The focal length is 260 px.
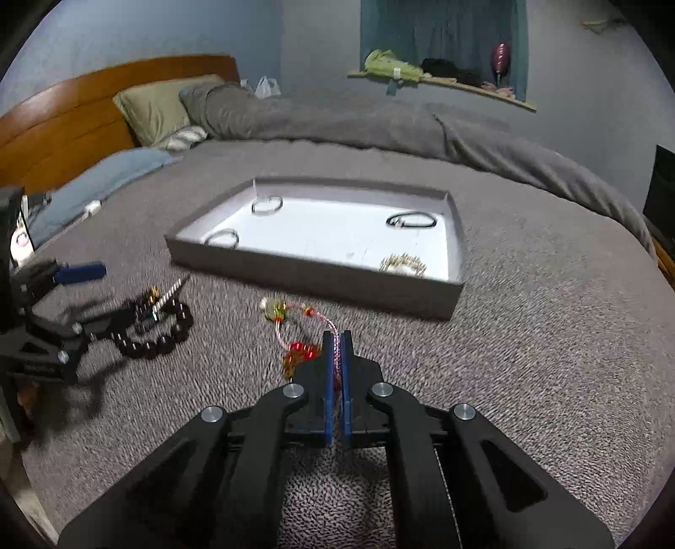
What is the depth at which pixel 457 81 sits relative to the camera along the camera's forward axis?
1496mm

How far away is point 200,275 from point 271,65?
7.738 feet

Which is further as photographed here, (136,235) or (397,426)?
(136,235)

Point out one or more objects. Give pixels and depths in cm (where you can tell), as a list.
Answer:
- grey shallow box [320, 278]: 19.4 cm
- wooden headboard [63, 122]

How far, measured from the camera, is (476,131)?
1.761 feet

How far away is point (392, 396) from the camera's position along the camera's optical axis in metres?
0.08

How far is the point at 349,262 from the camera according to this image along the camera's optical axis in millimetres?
242

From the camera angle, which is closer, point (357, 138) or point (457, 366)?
point (457, 366)

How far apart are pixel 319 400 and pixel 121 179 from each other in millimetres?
848

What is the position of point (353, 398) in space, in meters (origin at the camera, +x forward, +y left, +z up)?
(0.079, -0.006, -0.040)

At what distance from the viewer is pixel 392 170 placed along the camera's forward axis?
19.30 inches

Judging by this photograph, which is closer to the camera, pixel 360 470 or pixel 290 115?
pixel 360 470

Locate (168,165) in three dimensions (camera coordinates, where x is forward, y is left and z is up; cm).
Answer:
(65.4, 53.4, 35.8)

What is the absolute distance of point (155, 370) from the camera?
0.468 feet

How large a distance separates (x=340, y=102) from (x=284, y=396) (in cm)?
121.2

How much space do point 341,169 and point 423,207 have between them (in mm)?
234

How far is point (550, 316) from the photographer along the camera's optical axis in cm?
16.9

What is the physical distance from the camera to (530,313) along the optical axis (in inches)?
6.90
